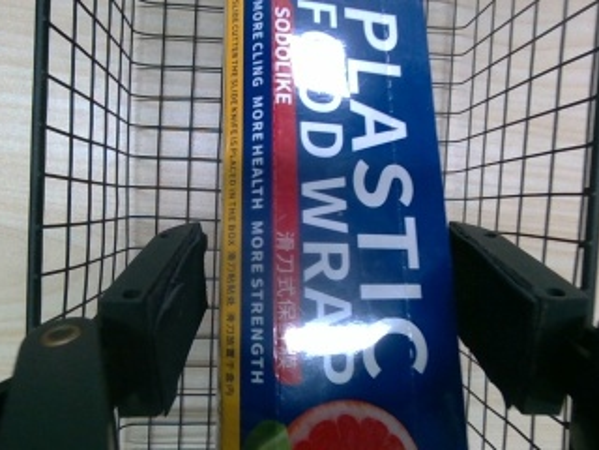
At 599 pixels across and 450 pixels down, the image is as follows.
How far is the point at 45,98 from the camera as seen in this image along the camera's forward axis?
0.10 metres

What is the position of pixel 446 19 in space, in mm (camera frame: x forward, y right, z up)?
(188, 67, 94)

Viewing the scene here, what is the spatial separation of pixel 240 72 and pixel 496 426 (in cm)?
21.2

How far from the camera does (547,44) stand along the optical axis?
0.645 ft

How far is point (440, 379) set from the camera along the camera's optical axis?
7.2cm

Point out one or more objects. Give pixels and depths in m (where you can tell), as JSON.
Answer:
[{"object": "long blue cardboard plastic-wrap box", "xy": [337, 225], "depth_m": 0.074}, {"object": "black wire-mesh basket", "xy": [75, 141]}]

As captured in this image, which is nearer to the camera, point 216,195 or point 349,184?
point 349,184

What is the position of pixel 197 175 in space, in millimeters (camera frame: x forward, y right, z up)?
(175, -44, 21)

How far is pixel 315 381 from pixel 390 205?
3.5 centimetres

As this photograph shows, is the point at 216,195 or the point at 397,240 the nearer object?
the point at 397,240

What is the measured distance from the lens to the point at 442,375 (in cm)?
7.2

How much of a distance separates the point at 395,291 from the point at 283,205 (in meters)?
0.03

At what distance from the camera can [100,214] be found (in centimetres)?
16.8

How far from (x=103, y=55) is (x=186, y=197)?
0.07m

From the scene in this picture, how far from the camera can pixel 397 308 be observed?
74 millimetres

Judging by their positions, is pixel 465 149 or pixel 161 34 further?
pixel 465 149

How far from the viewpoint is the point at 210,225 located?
17.7 cm

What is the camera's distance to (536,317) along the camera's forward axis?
6.6 centimetres
